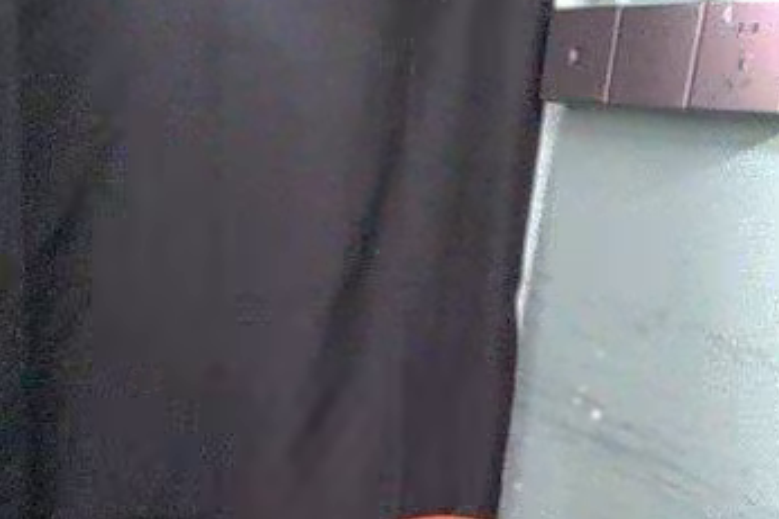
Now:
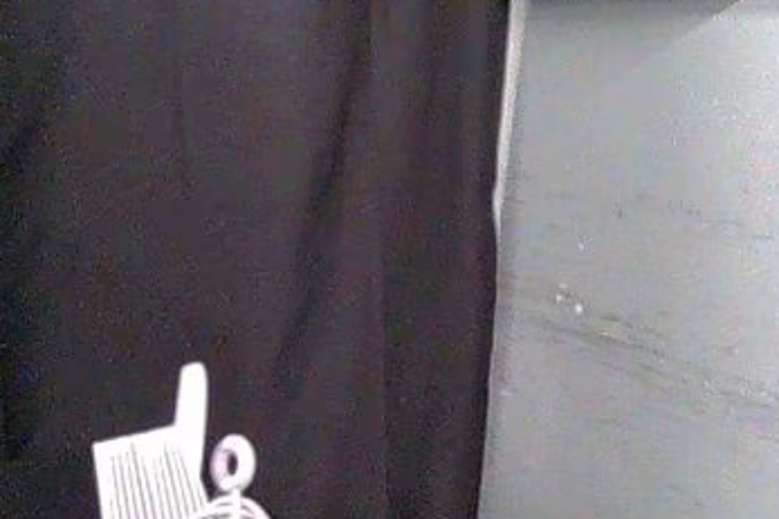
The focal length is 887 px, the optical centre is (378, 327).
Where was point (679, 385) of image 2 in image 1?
[692, 499]
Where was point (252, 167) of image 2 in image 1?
[287, 258]
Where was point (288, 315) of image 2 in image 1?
[311, 400]
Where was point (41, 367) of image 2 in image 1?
[70, 442]
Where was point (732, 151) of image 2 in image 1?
[756, 282]
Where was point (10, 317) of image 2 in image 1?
[43, 394]
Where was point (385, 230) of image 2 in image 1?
[410, 322]
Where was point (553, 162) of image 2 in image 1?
[578, 269]
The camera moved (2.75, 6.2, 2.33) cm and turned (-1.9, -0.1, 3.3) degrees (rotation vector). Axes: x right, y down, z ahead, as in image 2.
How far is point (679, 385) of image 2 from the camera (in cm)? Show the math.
Same point in image 1: (692, 499)
Lens distortion: small
Corrected for the turn = (692, 499) rotated by (1.9, 0.1, -3.3) degrees = (701, 451)
Parallax in y = 451 - 385 = 66 px
Pixels from centre = 451 - 327 = 124 px
Depth = (focal length · move down - pixels from centre · move ahead) / parallax = (887 · 6.2 - 124 · 2.33) / 66 = (5499.4 - 288.92) / 66 = 5210.48 / 66 = 78.9 cm
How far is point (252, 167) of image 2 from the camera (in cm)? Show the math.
Same point in image 1: (287, 258)
Lens distortion: small
Corrected for the turn = (287, 258) rotated by (1.9, 0.1, -3.3) degrees = (284, 234)
Parallax in y = 234 - 167 = 67 px
Pixels from centre = 234 - 327 = -93 px
Depth = (focal length · move down - pixels from centre · move ahead) / parallax = (887 · 6.2 - (-93) · 2.33) / 67 = (5499.4 - (-216.69)) / 67 = 5716.09 / 67 = 85.3 cm
